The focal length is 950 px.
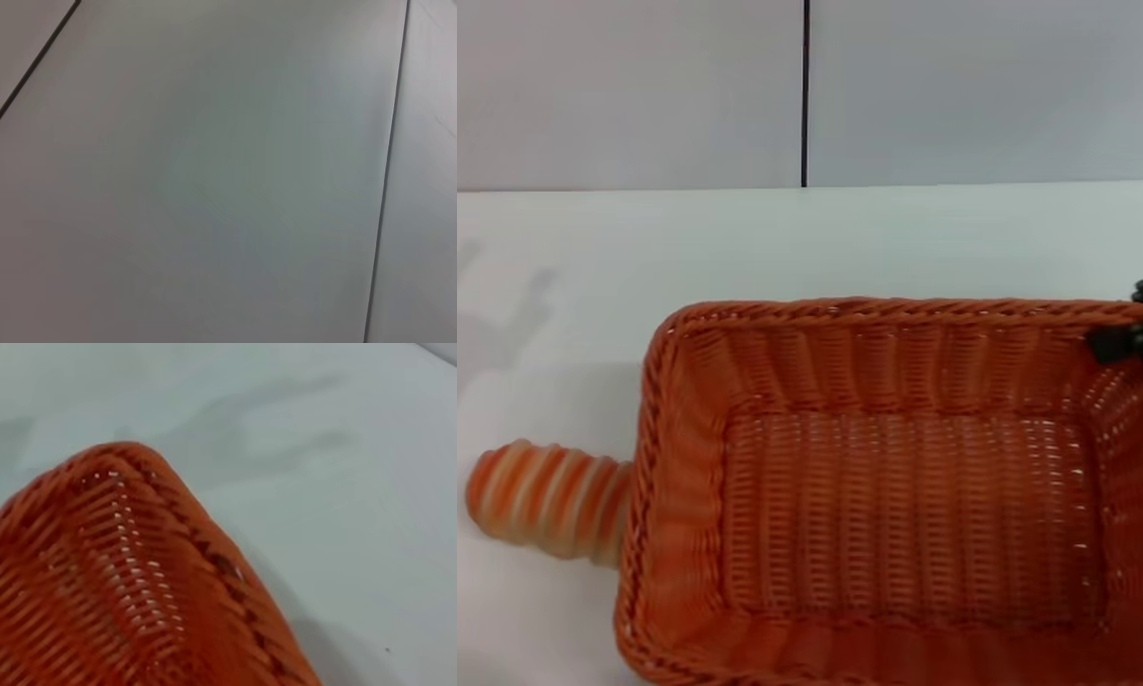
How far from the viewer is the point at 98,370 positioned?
718 millimetres

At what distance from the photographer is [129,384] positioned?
2.249 ft

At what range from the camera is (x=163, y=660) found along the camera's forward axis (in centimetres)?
45.5

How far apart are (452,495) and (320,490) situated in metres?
0.072

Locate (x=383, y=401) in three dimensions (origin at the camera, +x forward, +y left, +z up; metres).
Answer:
(0.576, -0.092, 0.068)

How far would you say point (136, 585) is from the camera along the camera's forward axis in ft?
1.458

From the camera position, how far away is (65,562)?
0.436 meters

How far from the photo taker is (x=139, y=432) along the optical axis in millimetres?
630

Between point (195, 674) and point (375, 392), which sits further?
point (375, 392)

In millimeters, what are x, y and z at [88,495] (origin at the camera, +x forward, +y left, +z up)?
(423, 63, 8)

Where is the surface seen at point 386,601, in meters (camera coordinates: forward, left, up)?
(0.450, -0.073, -0.040)

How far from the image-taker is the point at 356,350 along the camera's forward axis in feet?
2.062

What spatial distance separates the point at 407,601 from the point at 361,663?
0.132 ft

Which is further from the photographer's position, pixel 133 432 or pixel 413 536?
pixel 133 432

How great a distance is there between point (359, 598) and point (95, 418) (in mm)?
279

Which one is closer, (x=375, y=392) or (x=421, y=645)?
(x=421, y=645)

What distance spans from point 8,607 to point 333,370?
0.286 m

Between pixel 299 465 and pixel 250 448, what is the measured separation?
4.0cm

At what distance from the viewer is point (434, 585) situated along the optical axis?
0.449m

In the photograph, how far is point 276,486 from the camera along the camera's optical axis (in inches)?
21.30

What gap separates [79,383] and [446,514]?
33.1 cm
